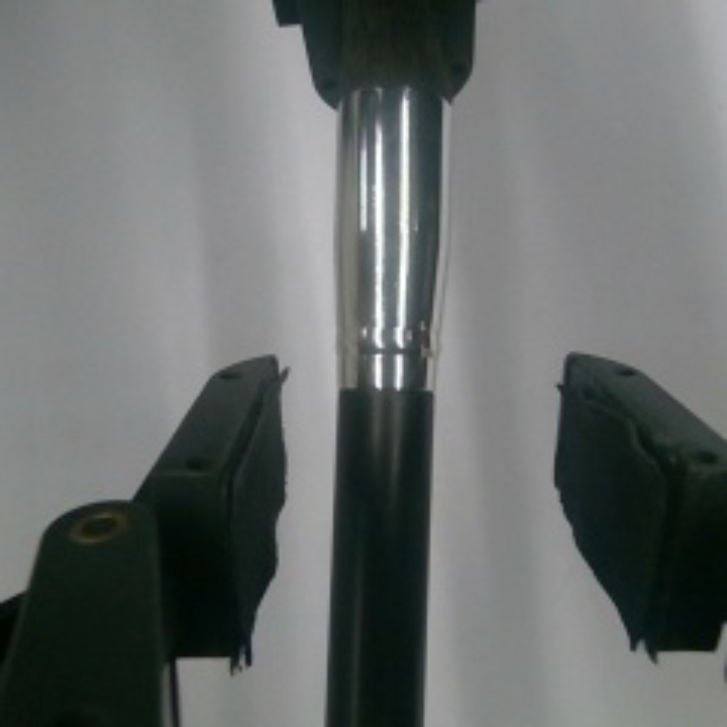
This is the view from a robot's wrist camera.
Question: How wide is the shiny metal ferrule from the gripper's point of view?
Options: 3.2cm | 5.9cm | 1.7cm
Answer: 1.7cm

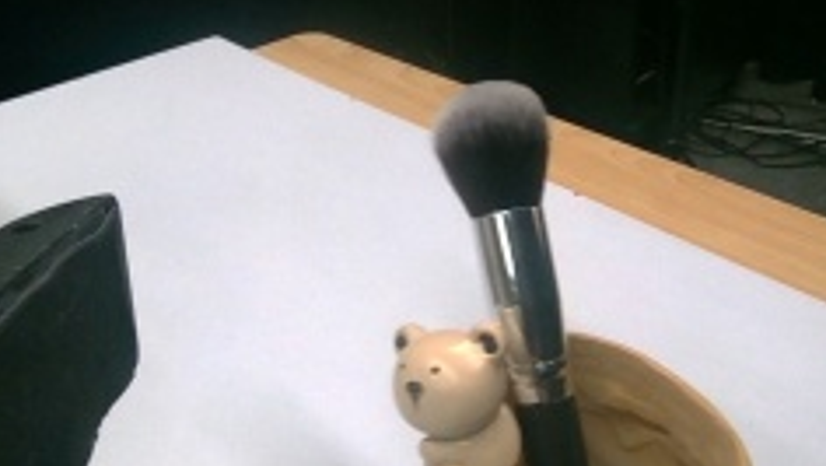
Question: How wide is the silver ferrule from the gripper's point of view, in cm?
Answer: 1.7cm

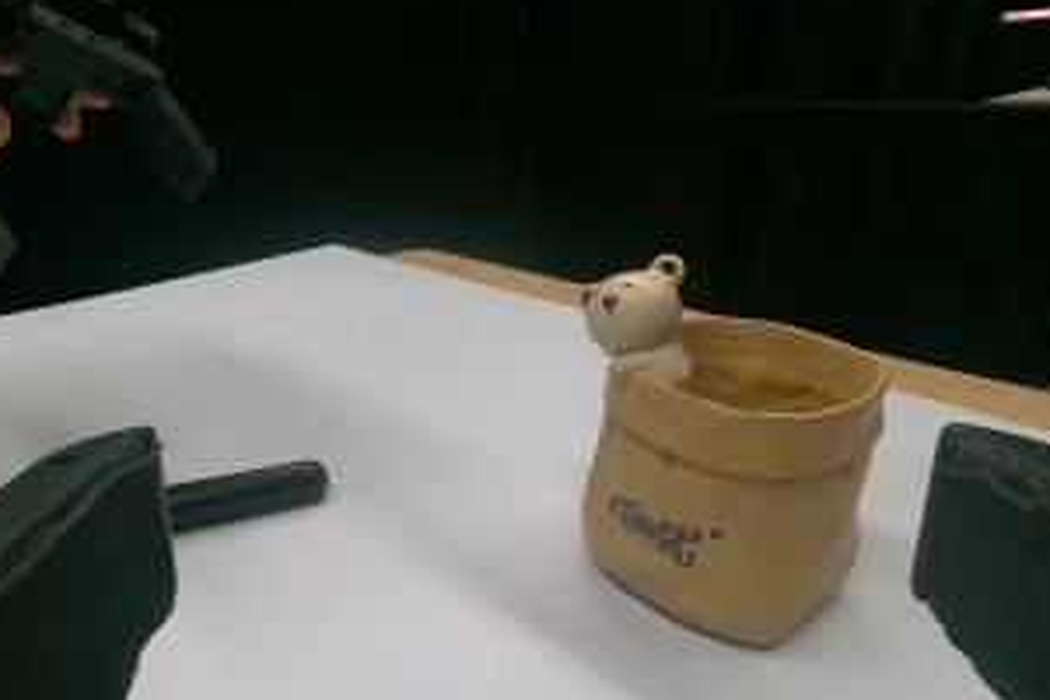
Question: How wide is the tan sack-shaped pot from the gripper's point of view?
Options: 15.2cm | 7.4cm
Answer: 7.4cm

